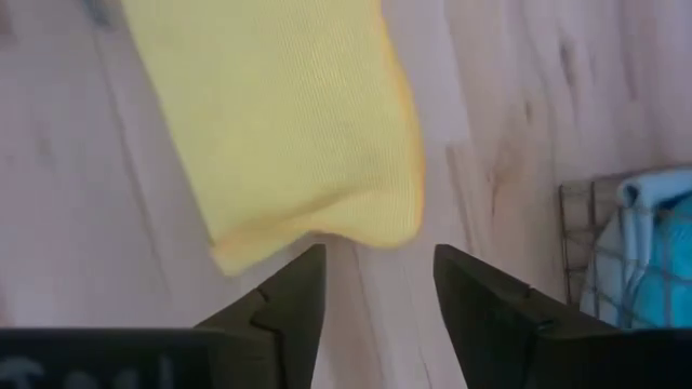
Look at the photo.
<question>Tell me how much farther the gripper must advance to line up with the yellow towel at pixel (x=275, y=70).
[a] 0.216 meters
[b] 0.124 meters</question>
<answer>b</answer>
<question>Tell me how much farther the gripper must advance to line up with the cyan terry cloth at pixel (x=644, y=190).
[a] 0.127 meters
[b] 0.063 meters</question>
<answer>b</answer>
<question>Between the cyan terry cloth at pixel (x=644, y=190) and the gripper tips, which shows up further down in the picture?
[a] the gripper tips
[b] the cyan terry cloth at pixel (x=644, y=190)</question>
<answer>a</answer>
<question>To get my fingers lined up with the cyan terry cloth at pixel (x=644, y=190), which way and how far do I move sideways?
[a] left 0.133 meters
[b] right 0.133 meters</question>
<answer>b</answer>
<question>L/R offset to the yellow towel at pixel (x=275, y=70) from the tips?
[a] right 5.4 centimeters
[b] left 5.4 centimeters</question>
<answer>b</answer>
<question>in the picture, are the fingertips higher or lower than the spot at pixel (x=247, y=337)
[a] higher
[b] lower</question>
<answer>a</answer>
